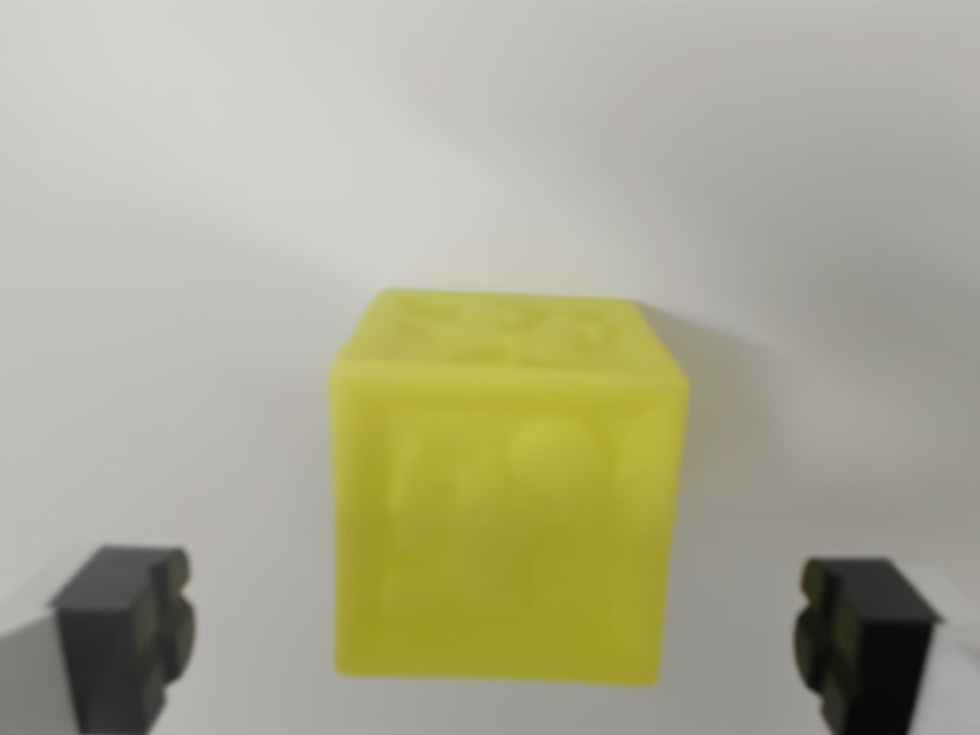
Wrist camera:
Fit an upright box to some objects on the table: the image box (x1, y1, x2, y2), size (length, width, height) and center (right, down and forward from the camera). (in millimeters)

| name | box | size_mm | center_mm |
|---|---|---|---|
| yellow cube | [331, 291, 688, 683] | [54, 52, 54] | [2, 17, 145] |

